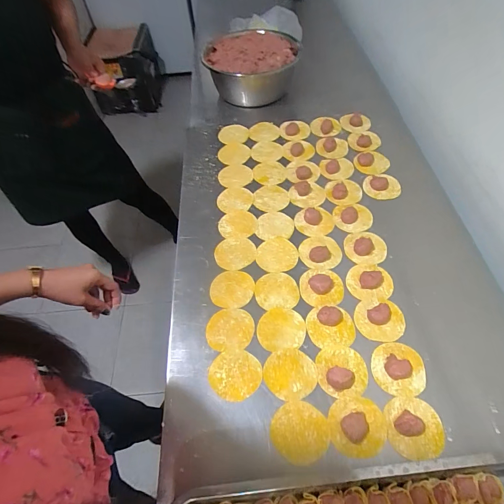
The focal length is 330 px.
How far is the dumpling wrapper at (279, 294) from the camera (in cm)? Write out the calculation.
Opposite edges: (254, 291), (299, 291)
Actual span: about 8.4 cm
Span in the image = 299 - 254 = 45 px
Distance = focal length * actual span / span in the image = 330 * 8.4 / 45 = 61.6 cm
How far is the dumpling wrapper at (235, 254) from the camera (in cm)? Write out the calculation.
Opposite edges: (214, 254), (255, 254)
Actual span: about 8.6 cm
Span in the image = 255 - 214 = 41 px
Distance = focal length * actual span / span in the image = 330 * 8.6 / 41 = 69.2 cm
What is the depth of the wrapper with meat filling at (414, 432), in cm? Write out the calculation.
Opposite edges: (414, 397), (414, 460)
Actual span: about 9.0 cm
Span in the image = 460 - 397 = 63 px
Distance = focal length * actual span / span in the image = 330 * 9.0 / 63 = 47.1 cm
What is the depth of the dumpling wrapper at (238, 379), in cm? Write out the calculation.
Opposite edges: (207, 376), (262, 376)
Actual span: about 9.0 cm
Span in the image = 262 - 207 = 55 px
Distance = focal length * actual span / span in the image = 330 * 9.0 / 55 = 54.0 cm
